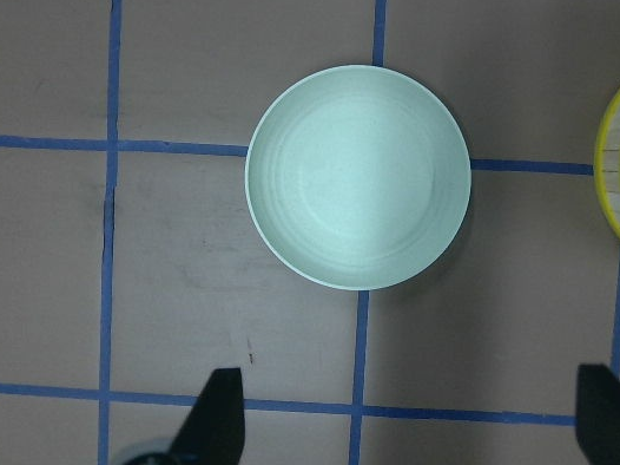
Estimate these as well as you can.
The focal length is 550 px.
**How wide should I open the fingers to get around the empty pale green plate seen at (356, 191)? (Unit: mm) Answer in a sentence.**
Side to side, the width of the empty pale green plate seen at (356, 191) is about 201 mm.

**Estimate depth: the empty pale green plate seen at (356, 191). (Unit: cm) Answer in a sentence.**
The camera is separated from the empty pale green plate seen at (356, 191) by 50.8 cm.

